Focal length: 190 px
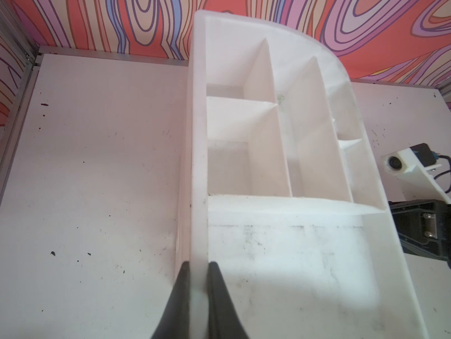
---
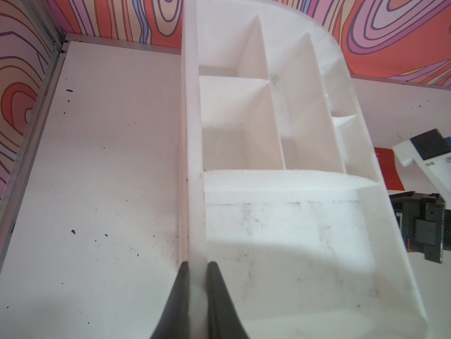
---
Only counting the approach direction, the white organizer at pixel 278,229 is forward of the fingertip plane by 5.7 cm.
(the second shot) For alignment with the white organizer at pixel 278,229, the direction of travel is right.
